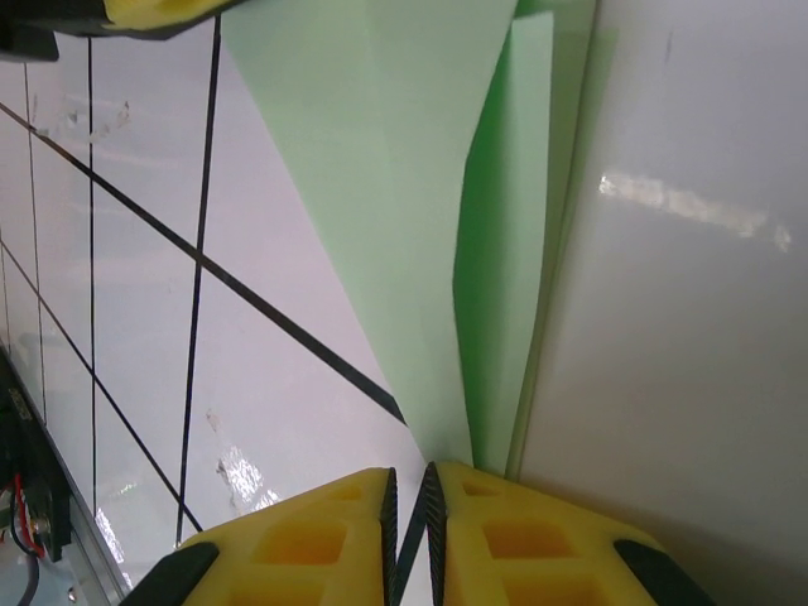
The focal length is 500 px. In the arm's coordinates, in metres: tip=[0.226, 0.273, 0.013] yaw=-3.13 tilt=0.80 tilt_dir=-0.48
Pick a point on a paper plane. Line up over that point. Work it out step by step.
Paper plane: pixel (404, 188)
Spot straight below the gripper: (433, 482)
Offset right in the image ≈ -0.001 m
Offset up in the image ≈ 0.056 m
Image right, in the arm's axes = (cos(yaw), sin(yaw)) = (cos(-3.13), sin(-3.13)) = (-1.000, -0.012)
Image up, in the arm's axes = (-sin(yaw), cos(yaw)) = (0.012, -1.000)
Move = offset right × image right + offset up × image up = -0.001 × (-1.000, -0.012) + 0.056 × (0.012, -1.000) = (0.002, -0.056) m
Goal = tip + move = (0.226, 0.273) + (0.002, -0.056) = (0.228, 0.217) m
Length of the move = √(0.002² + (-0.056)²) = 0.056 m
Lined up before moving (within 0.02 m)? 0.056 ≥ 0.02, so no
